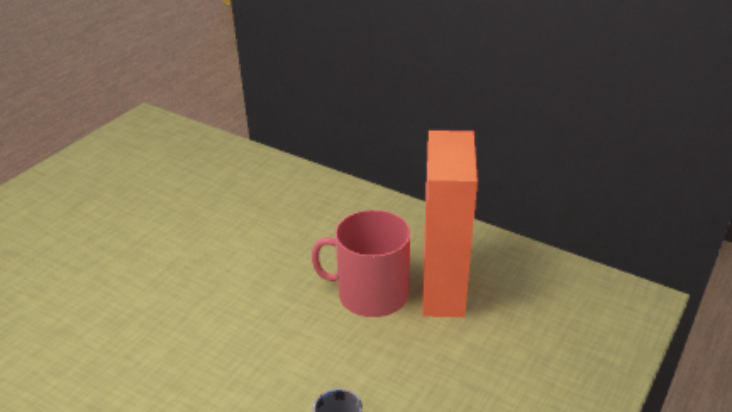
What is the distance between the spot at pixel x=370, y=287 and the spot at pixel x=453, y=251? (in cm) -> 12.0
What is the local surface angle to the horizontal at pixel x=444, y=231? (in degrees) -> 90
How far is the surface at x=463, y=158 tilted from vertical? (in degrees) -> 90
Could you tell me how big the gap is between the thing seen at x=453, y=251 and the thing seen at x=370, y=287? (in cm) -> 1.9
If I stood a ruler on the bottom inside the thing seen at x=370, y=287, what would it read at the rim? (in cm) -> 10.2
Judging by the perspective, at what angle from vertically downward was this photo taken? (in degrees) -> 54
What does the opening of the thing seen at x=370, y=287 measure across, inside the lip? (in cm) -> 9.2
